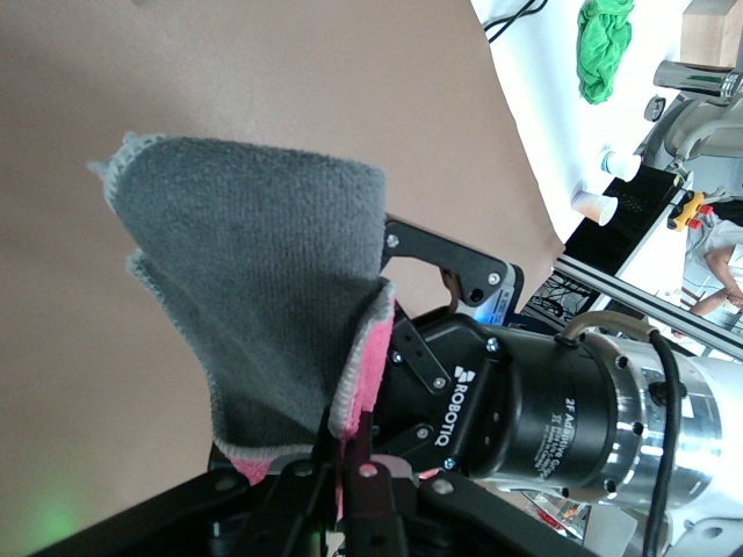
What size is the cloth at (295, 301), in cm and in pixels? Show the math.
True size ≈ 10.3 cm
Edges: (217, 140), (356, 425)
Size in the image = √((356 − 217)² + (425 − 140)²) = 317 px
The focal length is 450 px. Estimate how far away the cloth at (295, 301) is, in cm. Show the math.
Depth = focal length × true size / size in the image = 450 × 10.3 / 317 = 14.6 cm
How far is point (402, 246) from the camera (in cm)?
20.1
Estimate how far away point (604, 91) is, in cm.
96.0
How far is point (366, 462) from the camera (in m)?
0.122
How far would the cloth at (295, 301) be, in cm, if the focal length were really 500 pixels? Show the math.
Depth = focal length × true size / size in the image = 500 × 10.3 / 317 = 16.2 cm
